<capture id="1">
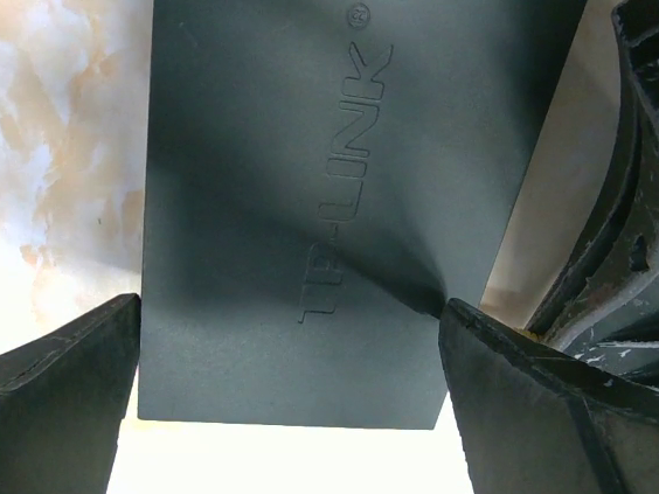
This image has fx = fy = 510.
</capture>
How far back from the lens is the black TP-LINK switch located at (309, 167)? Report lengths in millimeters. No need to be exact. About 128mm
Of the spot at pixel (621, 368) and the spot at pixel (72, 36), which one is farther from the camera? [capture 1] The spot at pixel (621, 368)
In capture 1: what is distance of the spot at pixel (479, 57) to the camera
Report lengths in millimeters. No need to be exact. About 125mm
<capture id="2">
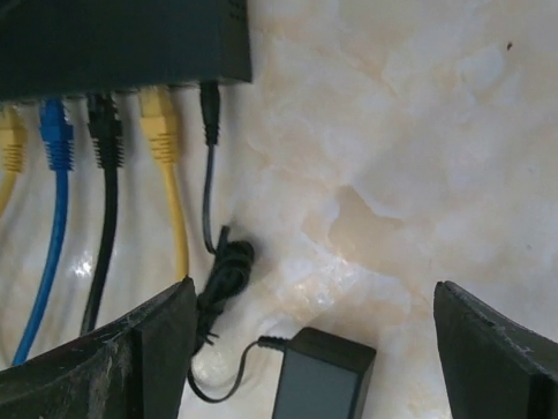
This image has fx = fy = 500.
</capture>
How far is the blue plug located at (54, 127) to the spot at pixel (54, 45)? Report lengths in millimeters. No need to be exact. About 39mm
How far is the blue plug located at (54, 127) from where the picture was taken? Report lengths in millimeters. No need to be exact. About 247mm
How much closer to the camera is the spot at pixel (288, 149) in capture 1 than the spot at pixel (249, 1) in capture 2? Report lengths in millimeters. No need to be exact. 88mm
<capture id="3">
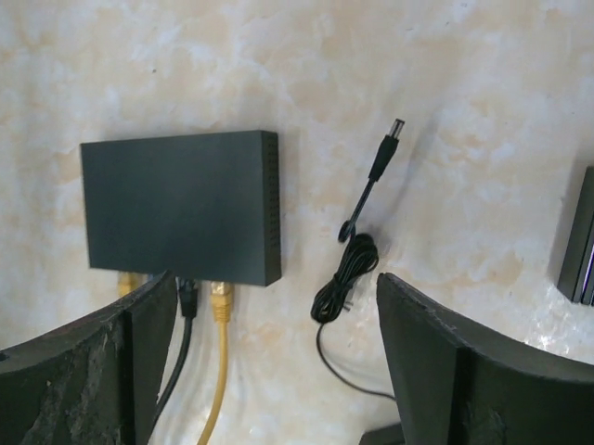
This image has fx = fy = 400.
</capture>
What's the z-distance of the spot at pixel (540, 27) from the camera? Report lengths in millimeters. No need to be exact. About 207mm
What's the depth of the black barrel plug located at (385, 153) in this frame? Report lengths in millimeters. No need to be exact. About 229mm
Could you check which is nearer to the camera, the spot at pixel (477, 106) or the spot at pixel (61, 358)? The spot at pixel (61, 358)
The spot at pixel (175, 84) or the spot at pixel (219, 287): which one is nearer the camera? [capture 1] The spot at pixel (175, 84)
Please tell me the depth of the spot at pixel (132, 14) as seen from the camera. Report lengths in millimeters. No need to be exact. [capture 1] About 127mm
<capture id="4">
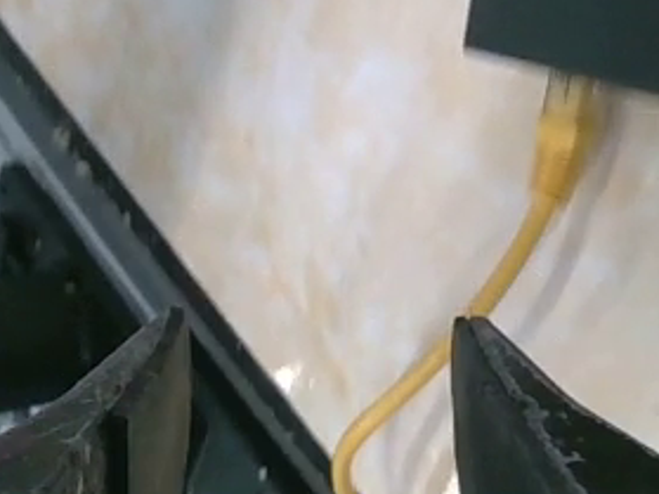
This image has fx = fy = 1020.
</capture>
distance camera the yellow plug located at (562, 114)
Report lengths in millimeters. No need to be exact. About 253mm
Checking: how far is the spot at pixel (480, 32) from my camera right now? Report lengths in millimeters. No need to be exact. About 257mm
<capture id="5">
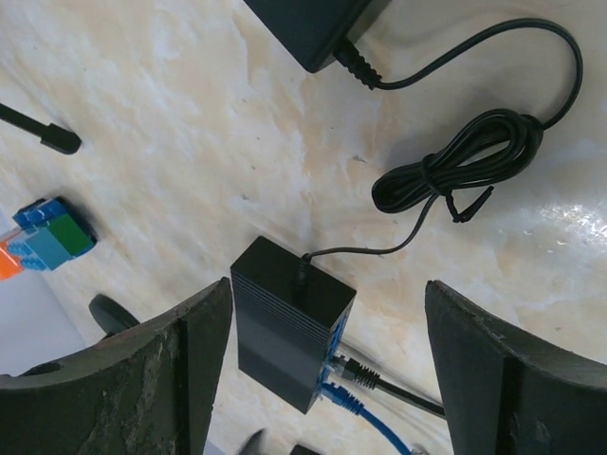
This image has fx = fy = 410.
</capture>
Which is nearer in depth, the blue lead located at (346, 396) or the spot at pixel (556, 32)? The spot at pixel (556, 32)
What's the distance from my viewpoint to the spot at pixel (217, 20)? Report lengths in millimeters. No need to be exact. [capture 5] About 167mm
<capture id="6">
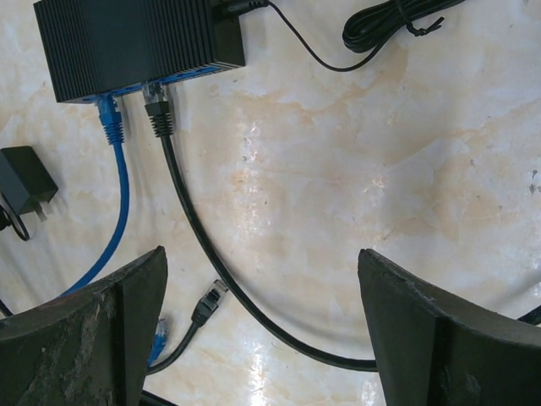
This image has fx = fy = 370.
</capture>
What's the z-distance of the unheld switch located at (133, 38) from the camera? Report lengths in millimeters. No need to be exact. About 215mm
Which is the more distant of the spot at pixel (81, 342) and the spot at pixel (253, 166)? The spot at pixel (253, 166)
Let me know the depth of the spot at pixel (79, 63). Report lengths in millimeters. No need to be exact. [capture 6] About 239mm
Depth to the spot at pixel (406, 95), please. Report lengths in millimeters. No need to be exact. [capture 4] About 316mm
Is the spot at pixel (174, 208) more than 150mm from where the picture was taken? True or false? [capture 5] True
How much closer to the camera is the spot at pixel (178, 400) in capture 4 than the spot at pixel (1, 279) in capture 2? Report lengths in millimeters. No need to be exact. 172mm
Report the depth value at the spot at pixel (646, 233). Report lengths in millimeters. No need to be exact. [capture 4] About 257mm
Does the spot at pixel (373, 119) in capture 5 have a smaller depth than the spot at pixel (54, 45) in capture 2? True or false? True
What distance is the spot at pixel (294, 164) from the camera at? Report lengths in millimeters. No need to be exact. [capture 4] About 362mm
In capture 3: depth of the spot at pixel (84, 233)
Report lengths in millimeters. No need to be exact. About 348mm
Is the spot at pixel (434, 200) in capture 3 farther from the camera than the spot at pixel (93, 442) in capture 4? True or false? True
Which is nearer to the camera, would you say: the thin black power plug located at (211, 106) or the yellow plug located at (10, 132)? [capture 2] The thin black power plug
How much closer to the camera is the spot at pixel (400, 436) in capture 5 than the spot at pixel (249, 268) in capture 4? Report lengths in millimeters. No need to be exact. 85mm
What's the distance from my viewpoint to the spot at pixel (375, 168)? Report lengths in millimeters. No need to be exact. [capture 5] About 165mm
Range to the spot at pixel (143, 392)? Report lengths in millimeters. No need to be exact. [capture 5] About 82mm
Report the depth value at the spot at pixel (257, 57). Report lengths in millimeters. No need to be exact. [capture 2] About 215mm
